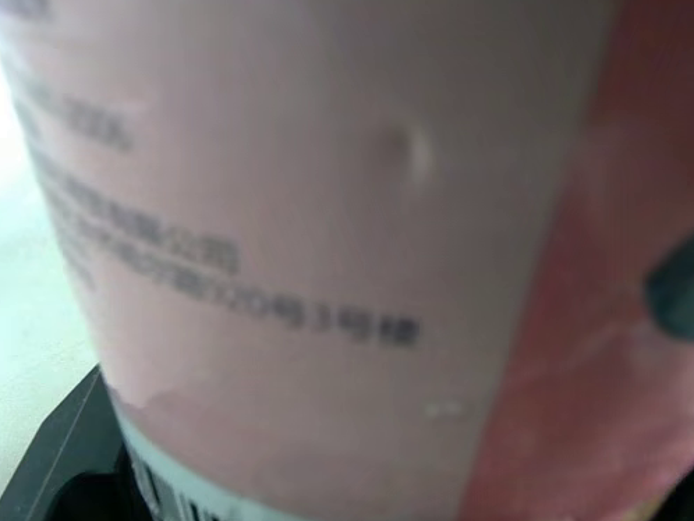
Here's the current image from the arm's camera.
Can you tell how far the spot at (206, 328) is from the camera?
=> 2.0 inches
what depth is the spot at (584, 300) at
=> 2.0 inches
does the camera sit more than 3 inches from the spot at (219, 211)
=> no
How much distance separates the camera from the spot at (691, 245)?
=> 2.0 inches
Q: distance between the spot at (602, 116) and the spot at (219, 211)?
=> 1.3 inches
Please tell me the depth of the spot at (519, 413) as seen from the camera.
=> 2.1 inches
